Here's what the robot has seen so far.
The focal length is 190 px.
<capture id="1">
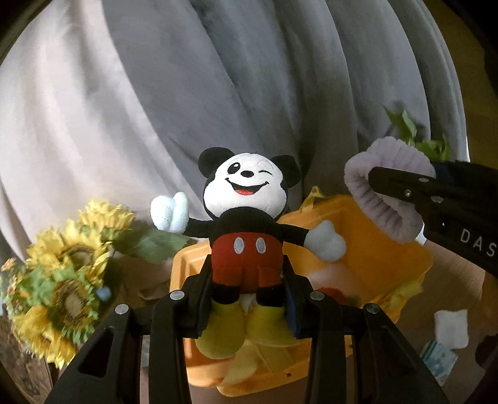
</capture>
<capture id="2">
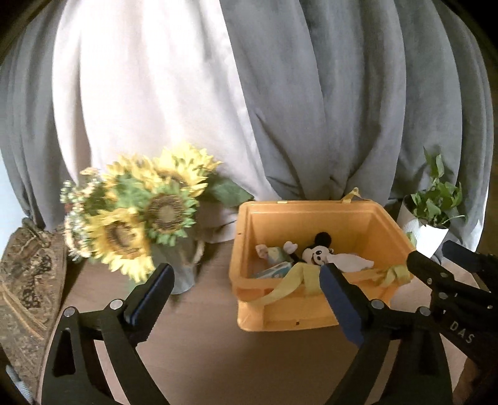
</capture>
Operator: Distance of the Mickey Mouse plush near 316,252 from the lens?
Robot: 34.0 cm.
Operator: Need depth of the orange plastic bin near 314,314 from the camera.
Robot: 26.5 cm.
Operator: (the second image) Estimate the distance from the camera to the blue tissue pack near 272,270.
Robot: 28.9 cm.
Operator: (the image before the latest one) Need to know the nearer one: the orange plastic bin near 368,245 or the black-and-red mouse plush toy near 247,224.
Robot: The black-and-red mouse plush toy.
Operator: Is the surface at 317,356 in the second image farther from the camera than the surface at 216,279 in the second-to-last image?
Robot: Yep.
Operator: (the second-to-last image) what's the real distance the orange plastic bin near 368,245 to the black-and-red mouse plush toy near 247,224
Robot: 23.5 cm.
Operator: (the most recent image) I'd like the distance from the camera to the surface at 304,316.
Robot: 26.7 cm.
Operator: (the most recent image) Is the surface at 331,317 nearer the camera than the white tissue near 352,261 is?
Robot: Yep.
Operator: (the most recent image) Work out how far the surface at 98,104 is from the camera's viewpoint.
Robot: 25.3 cm.
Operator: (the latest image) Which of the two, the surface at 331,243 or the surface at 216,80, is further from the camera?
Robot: The surface at 331,243.
